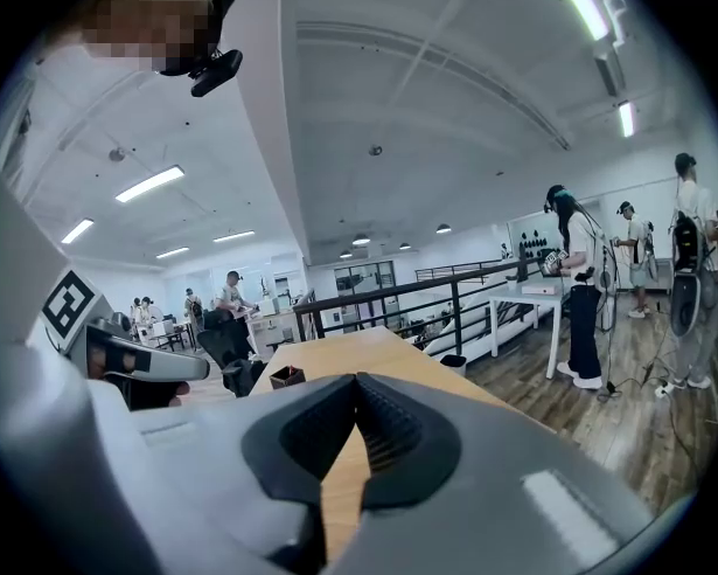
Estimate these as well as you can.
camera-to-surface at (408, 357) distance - 0.789 metres
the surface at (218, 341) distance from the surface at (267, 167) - 1.624 metres
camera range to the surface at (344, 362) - 0.836 metres
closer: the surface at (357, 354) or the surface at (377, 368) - The surface at (377, 368)
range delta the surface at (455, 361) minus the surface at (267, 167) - 0.311 metres
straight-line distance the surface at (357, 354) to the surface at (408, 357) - 0.268 metres
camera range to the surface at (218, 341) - 1.381 metres
